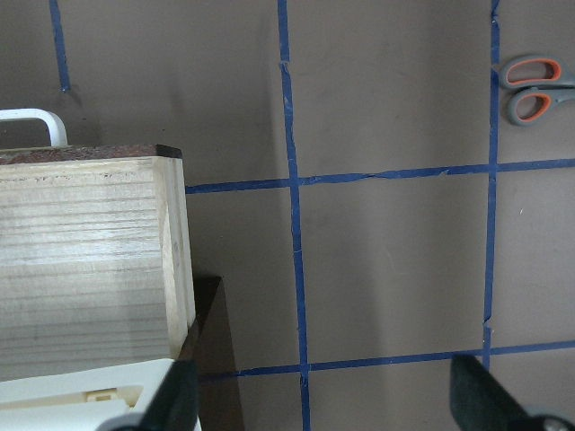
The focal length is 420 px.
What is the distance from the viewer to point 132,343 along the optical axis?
1.261 feet

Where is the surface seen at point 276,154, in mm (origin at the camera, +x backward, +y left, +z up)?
(-478, 14, 71)

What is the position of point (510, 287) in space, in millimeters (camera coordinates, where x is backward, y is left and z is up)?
(-524, -280, -89)

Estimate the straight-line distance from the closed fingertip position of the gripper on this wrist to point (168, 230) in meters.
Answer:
0.193

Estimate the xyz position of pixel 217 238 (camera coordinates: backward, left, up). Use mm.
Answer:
(-493, 84, -25)

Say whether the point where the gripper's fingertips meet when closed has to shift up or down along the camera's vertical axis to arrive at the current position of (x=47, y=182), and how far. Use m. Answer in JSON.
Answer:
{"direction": "up", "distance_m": 0.087}

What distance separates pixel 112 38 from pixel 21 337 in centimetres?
31.3

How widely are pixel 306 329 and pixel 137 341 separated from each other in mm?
214

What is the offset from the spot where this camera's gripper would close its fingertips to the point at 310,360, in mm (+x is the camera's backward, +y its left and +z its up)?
(-369, -15, -125)

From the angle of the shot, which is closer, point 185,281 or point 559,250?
point 185,281

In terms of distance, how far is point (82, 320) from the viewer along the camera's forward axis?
38.0 centimetres

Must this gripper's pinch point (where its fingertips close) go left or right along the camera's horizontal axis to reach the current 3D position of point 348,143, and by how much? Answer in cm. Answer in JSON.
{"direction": "right", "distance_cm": 5.6}

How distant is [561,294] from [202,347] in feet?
1.497

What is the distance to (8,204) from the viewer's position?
1.197ft

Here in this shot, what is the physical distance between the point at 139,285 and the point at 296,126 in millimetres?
240

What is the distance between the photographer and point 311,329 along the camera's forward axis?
522mm

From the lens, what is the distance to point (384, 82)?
46.9cm

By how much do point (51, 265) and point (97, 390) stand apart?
0.154 meters

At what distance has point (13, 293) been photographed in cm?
37.5

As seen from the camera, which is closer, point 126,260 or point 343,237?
point 126,260

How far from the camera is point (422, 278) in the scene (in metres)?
0.516

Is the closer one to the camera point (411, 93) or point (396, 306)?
point (411, 93)

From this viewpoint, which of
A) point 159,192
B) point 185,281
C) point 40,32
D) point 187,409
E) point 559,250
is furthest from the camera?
point 559,250

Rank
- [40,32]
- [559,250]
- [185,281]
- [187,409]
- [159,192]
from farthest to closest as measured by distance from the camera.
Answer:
[559,250]
[40,32]
[185,281]
[159,192]
[187,409]

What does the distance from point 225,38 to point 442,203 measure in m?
0.313

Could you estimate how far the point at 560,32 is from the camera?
1.536 ft

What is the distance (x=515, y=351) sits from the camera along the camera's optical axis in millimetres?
542
